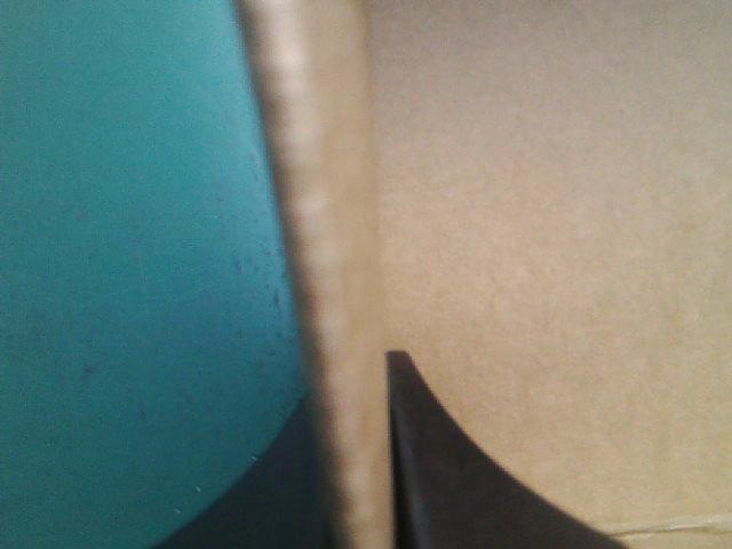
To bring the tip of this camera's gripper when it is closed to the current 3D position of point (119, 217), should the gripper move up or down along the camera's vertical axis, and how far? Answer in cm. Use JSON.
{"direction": "up", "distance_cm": 4.6}

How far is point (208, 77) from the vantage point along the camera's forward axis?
0.985 feet

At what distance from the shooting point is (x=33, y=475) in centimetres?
27.2

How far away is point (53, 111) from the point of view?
297mm

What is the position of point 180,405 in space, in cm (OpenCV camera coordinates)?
(-8.8, 7.8, 27.7)

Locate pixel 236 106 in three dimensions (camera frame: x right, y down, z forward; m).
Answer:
(-0.066, -0.073, 0.298)

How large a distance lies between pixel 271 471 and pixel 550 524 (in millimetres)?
35

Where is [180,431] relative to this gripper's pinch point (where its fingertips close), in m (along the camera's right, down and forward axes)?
(-0.089, 0.058, 0.155)

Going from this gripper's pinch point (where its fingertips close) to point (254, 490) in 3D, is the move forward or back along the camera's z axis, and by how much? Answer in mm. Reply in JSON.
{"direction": "back", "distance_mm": 49}

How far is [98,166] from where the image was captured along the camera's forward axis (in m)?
0.293

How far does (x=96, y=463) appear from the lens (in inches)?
10.75

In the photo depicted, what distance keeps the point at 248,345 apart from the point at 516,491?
0.736 feet

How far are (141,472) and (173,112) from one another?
180 mm

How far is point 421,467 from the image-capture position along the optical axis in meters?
0.075

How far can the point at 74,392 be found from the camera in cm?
27.7

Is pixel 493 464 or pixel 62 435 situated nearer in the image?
pixel 493 464

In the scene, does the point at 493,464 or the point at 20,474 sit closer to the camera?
the point at 493,464

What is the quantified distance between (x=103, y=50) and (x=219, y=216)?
110mm

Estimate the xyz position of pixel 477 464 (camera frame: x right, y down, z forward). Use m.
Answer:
(0.016, 0.029, 0.076)

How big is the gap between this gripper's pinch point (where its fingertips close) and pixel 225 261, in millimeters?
182

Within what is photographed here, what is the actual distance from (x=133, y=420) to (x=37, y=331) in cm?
6.5

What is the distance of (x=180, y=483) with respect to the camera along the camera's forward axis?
27.2cm

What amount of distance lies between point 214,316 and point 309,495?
223 mm

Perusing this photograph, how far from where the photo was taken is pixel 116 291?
0.932 feet
